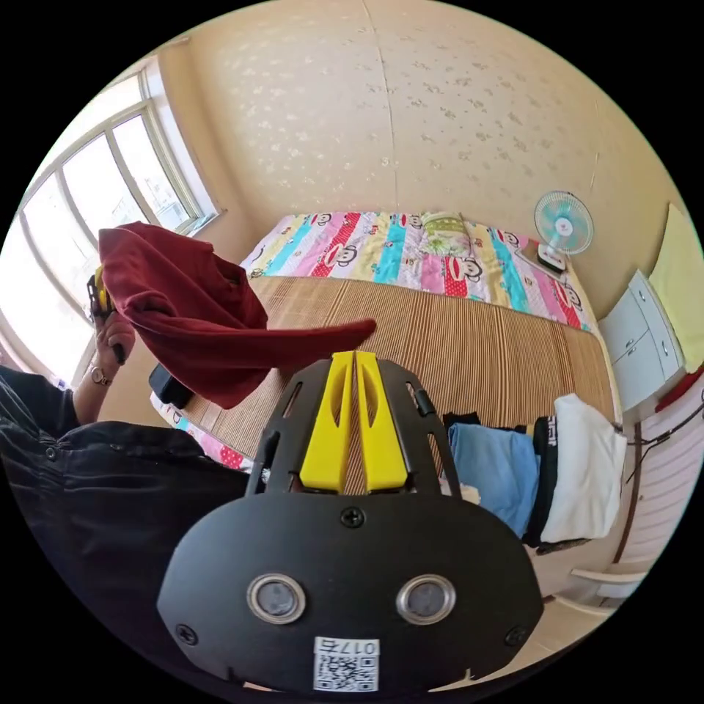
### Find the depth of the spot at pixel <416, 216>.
about 1306 mm

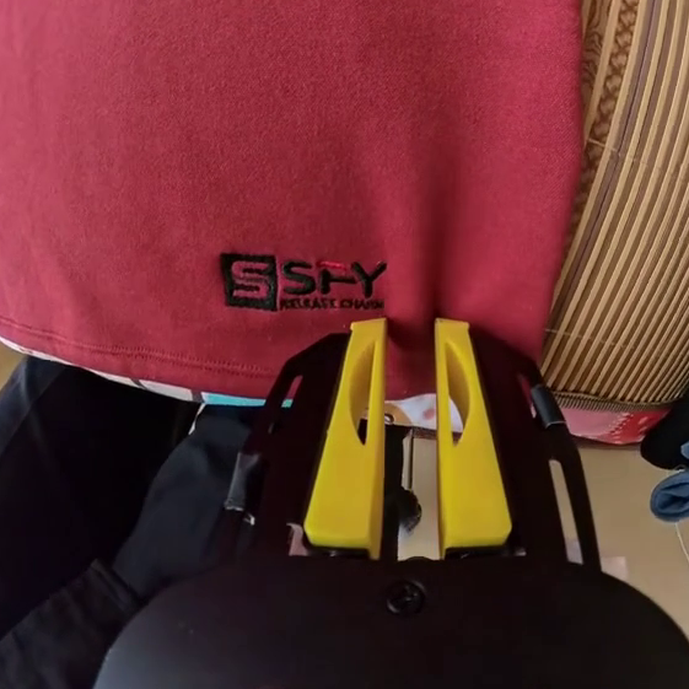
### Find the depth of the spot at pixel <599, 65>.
about 92 mm

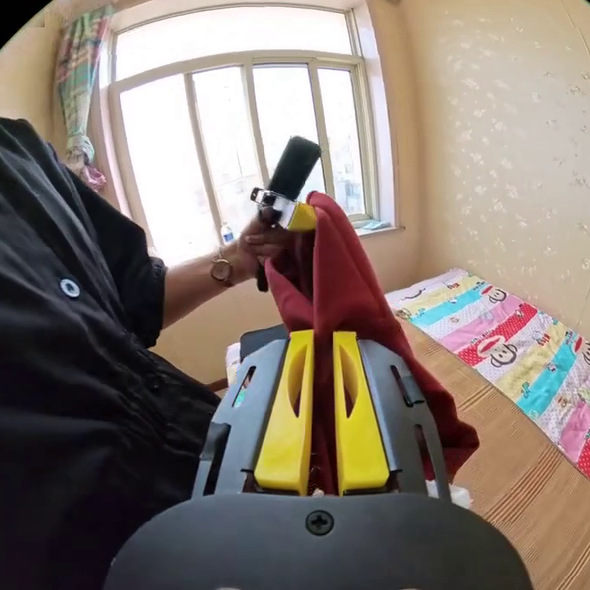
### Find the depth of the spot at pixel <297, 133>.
about 1628 mm

